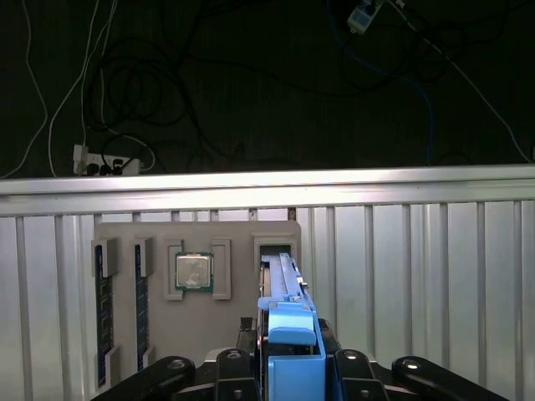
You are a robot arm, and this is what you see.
Not the length, the width: how wide is the processor chip, in cm? Use a full sentence.
Edge to edge, the processor chip spans 3.6 cm.

Distance of the grey holder tray from the lens, in cm? Use a full sentence.
Along the camera's viewing axis, the grey holder tray is 33.4 cm out.

distance camera the disk
[cm] Use a full sentence.
The camera is separated from the disk by 19.4 cm.

